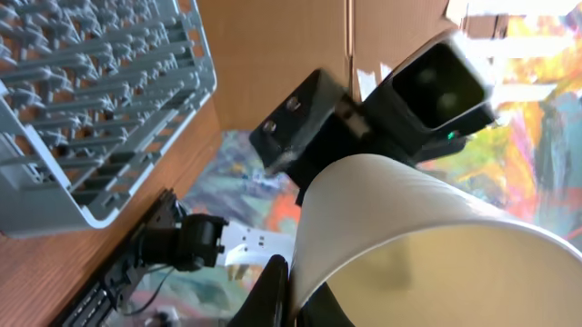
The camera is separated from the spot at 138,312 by 0.48 meters.
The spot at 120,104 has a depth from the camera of 0.50 meters.
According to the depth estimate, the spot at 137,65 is 0.52 meters from the camera.
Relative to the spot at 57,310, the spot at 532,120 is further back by 0.74 meters.
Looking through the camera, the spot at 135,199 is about 0.54 meters away.
